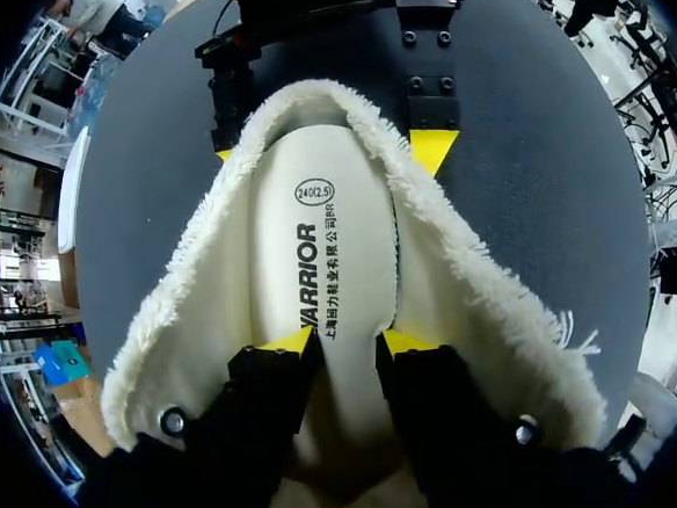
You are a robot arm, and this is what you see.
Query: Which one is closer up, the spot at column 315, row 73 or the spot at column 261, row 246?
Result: spot at column 261, row 246
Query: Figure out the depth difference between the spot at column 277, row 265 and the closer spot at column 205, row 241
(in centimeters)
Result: 3.1
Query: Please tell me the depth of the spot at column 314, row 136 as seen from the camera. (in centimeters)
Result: 9.7
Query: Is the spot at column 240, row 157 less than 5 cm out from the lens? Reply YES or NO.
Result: NO.
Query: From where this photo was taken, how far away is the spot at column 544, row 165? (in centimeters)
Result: 9.8
